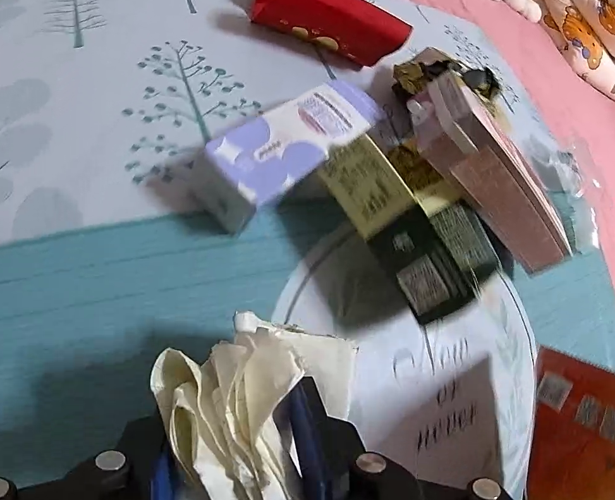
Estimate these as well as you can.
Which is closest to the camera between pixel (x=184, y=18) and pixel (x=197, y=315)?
pixel (x=197, y=315)
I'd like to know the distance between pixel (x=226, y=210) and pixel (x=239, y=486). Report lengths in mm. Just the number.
118
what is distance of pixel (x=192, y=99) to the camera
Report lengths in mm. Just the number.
202
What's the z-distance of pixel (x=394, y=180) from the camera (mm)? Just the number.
164
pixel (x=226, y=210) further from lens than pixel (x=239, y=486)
yes
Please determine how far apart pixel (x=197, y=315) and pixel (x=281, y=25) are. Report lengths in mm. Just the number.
204
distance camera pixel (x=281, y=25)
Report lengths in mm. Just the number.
240
